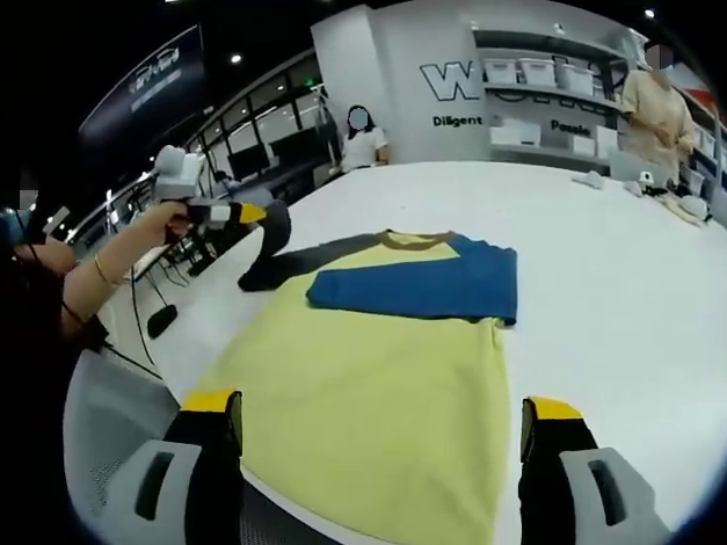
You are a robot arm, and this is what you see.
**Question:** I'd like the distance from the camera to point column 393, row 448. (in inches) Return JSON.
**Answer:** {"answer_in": 6.3}

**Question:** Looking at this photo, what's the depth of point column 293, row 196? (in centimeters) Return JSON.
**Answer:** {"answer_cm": 229.3}

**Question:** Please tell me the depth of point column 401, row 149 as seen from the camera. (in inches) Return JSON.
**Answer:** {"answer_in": 98.8}

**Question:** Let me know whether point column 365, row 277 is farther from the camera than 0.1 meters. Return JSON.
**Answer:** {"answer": true}

